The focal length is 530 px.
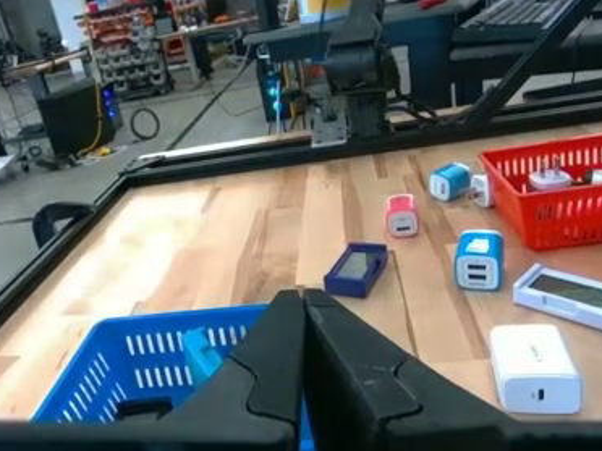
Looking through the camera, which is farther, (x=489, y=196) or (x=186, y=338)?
(x=489, y=196)

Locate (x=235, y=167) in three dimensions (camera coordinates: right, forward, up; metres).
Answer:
(-0.097, 0.757, 0.085)

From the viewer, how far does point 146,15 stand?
4360 mm

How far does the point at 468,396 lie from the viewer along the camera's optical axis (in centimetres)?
6.6

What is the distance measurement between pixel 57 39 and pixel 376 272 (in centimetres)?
485.1

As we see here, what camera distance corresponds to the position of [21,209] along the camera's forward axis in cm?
321.7

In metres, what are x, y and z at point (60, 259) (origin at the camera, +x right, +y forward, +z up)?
(-0.275, 0.577, -0.039)

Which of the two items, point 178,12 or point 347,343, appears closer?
point 347,343

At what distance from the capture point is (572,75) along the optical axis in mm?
915

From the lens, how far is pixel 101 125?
392.0cm

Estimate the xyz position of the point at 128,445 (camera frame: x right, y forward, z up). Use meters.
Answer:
(-0.011, 0.034, -0.015)

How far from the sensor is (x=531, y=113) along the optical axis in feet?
2.361

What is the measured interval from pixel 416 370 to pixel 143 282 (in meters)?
0.466

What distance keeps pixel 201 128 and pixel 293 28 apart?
285.8cm

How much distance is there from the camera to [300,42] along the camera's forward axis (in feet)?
3.505

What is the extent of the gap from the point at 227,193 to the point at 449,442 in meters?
0.656

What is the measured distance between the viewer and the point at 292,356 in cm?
7.5

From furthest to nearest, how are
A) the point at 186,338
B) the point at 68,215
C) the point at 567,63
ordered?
1. the point at 567,63
2. the point at 68,215
3. the point at 186,338

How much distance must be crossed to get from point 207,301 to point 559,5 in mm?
954

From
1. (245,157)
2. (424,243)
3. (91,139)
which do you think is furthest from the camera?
(91,139)

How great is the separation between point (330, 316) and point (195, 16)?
492.9 centimetres

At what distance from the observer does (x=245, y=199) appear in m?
0.655

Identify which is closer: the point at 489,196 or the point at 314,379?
the point at 314,379
